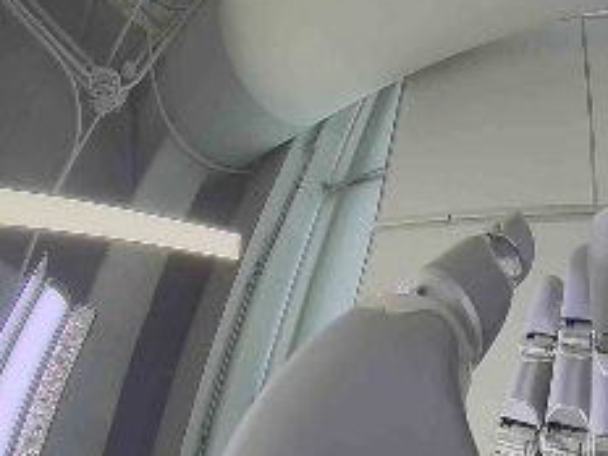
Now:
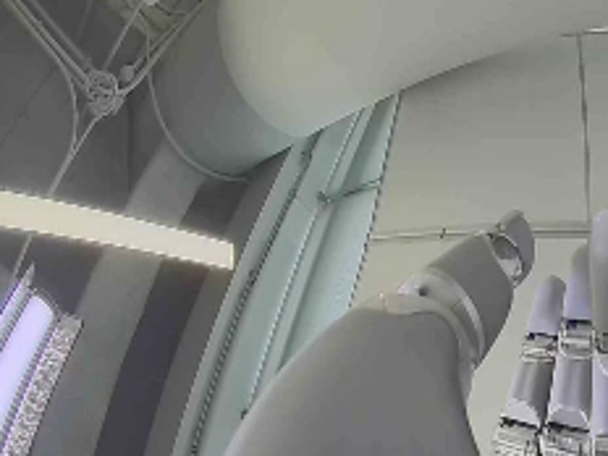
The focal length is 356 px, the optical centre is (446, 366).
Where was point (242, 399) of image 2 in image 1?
[250, 388]
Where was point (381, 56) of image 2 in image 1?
[384, 44]
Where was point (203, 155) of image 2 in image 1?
[207, 149]
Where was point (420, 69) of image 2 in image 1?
[424, 56]
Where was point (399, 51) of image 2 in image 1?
[402, 38]
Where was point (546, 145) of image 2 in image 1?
[550, 129]
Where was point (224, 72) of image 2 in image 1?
[227, 64]
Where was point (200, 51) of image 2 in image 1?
[203, 44]
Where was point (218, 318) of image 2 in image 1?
[226, 309]
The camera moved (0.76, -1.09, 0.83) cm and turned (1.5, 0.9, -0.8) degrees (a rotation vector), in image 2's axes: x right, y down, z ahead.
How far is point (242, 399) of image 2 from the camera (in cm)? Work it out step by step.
In image 1: (250, 388)
Lens distortion: too large to triangulate
Depth ≈ 163.6 cm
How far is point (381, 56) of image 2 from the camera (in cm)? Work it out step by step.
In image 1: (384, 44)
Lens distortion: too large to triangulate
Depth ≈ 110.0 cm
